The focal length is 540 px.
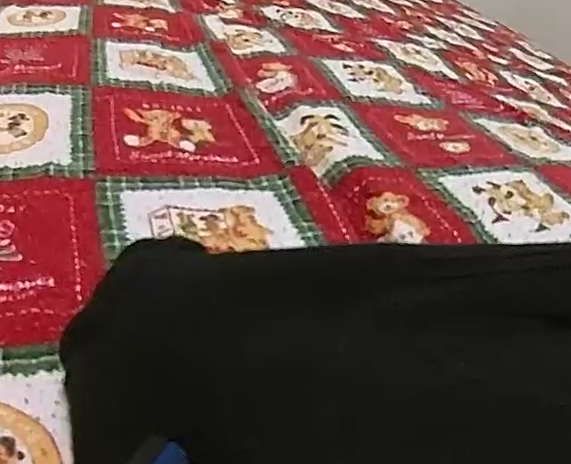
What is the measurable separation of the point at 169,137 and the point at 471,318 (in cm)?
18.9

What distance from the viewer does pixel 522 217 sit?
10.38 inches

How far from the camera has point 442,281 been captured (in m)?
0.159

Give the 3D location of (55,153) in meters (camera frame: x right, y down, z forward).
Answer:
(-0.113, -0.040, 0.245)

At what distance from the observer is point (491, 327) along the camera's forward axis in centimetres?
15.0

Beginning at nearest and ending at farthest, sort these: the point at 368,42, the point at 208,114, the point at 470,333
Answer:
the point at 470,333
the point at 208,114
the point at 368,42

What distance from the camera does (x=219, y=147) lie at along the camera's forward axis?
283 millimetres

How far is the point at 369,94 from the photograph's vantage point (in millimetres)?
398

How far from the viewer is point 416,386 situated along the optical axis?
0.434 feet

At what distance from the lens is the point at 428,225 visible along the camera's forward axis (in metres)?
0.250

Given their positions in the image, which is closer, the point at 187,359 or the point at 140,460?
the point at 140,460

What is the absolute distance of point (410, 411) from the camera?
0.415 ft

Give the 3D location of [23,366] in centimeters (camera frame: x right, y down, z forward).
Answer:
(-8.2, 3.8, 14.7)

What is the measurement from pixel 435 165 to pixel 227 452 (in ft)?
0.770

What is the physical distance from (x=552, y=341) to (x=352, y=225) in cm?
11.8

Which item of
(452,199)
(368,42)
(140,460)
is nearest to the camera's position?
(140,460)

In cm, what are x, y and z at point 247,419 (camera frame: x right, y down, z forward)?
(-1.0, 4.5, 12.5)

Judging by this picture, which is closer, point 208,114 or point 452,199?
point 452,199

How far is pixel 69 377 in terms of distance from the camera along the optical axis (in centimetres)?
14.2

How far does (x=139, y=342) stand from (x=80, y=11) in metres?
0.383

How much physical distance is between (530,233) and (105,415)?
21.2 cm

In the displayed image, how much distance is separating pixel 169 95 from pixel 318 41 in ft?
0.715

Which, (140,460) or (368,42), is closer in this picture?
(140,460)
